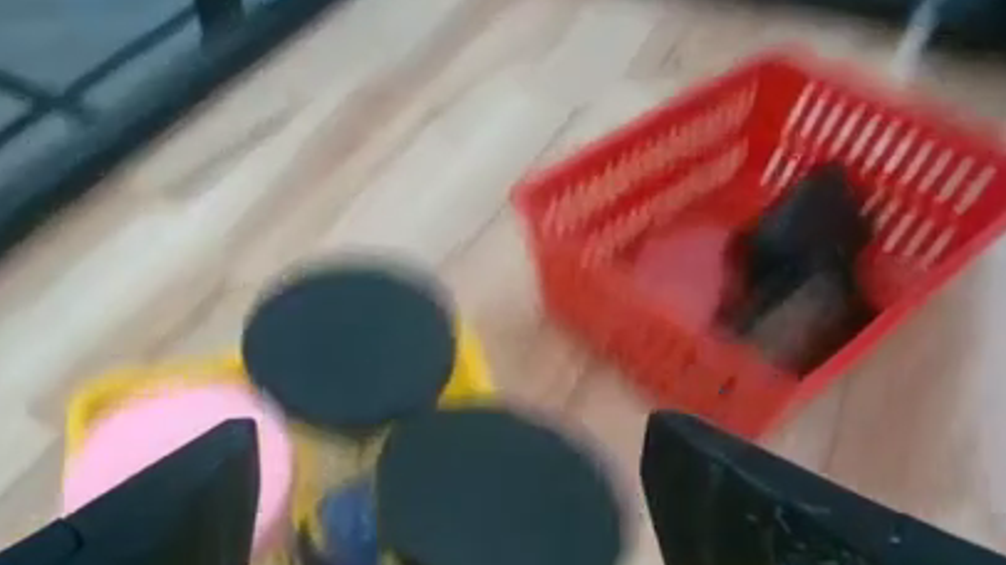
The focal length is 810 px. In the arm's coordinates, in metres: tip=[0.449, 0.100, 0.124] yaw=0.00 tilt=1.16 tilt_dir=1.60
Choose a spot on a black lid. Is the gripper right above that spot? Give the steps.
Black lid: at (499, 519)
Where the gripper would land: (460, 559)
Offset right in the image ≈ 0.007 m
Offset up in the image ≈ 0.008 m
Image right, in the arm's axes = (cos(yaw), sin(yaw)) = (cos(0.00), sin(0.00)) = (1.000, 0.000)
Image up, in the arm's axes = (-sin(yaw), cos(yaw)) = (0.000, 1.000)
Move = offset right × image right + offset up × image up = 0.007 × (1.000, 0.000) + 0.008 × (0.000, 1.000) = (0.007, 0.008) m
New position = tip + move = (0.449, 0.100) + (0.007, 0.008) = (0.456, 0.108) m
Length of the move = √(0.007² + 0.008²) = 0.011 m
Lined up (within 0.02 m)? 0.011 < 0.02, so yes
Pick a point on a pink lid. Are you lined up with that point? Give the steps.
Pink lid: at (169, 415)
Where the gripper would land: (460, 559)
Offset right in the image ≈ -0.054 m
Offset up in the image ≈ 0.033 m
Image right, in the arm's axes = (cos(yaw), sin(yaw)) = (cos(0.00), sin(0.00)) = (1.000, 0.000)
Image up, in the arm's axes = (-sin(yaw), cos(yaw)) = (0.000, 1.000)
Move = offset right × image right + offset up × image up = -0.054 × (1.000, 0.000) + 0.033 × (0.000, 1.000) = (-0.054, 0.033) m
New position = tip + move = (0.449, 0.100) + (-0.054, 0.033) = (0.395, 0.133) m
Length of the move = √((-0.054)² + 0.033²) = 0.063 m
Lined up (within 0.02 m)? 0.063 ≥ 0.02, so no
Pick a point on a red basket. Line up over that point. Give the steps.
Red basket: at (697, 164)
Where the gripper would land: (460, 559)
Offset right in the image ≈ 0.111 m
Offset up in the image ≈ 0.214 m
Image right, in the arm's axes = (cos(yaw), sin(yaw)) = (cos(0.00), sin(0.00)) = (1.000, 0.000)
Image up, in the arm's axes = (-sin(yaw), cos(yaw)) = (0.000, 1.000)
Move = offset right × image right + offset up × image up = 0.111 × (1.000, 0.000) + 0.214 × (0.000, 1.000) = (0.111, 0.214) m
New position = tip + move = (0.449, 0.100) + (0.111, 0.214) = (0.560, 0.314) m
Length of the move = √(0.111² + 0.214²) = 0.241 m
Lined up before the move (within 0.02 m)? 0.241 ≥ 0.02, so no
